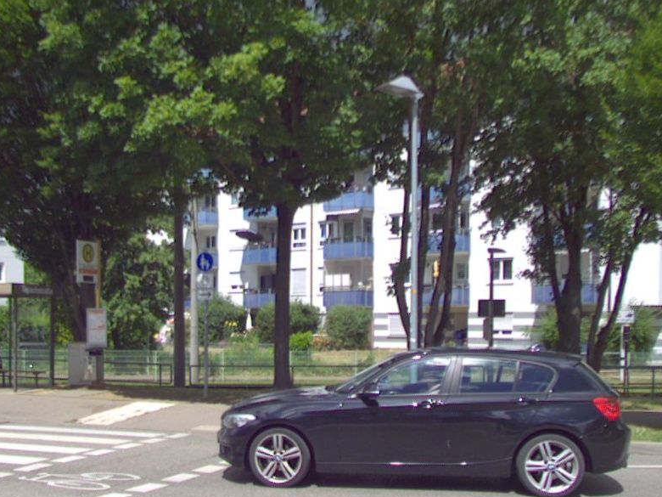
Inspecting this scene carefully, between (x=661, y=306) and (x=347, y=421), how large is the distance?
120ft

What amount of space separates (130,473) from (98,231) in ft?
40.5

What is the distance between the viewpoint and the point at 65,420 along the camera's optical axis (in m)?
14.5

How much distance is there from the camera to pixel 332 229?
51.1 m

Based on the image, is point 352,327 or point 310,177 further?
point 352,327

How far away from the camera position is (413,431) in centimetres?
849

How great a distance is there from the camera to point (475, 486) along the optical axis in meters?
8.73

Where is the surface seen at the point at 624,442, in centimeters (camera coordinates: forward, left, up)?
(838, -276, -181)

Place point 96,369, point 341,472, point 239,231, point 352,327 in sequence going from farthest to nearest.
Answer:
point 239,231 → point 352,327 → point 96,369 → point 341,472

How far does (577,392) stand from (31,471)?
6.25 meters

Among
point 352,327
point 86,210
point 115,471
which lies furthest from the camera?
point 352,327

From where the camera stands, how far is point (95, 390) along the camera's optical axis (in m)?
18.5

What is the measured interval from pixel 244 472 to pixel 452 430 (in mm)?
2480

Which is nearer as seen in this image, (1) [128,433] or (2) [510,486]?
(2) [510,486]

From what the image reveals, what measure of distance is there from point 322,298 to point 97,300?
106ft

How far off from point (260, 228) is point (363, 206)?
29.0ft

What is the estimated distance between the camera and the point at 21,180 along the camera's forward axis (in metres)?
21.6

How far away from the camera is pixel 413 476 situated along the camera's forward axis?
9.26m

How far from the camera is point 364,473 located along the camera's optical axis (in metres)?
9.20

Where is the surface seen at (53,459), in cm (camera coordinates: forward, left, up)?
(1010, 347, -255)

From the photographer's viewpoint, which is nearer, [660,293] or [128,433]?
[128,433]

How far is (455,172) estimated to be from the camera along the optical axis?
17975 millimetres

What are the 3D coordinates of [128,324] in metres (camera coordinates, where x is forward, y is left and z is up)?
(32.99, 8.09, -2.89)
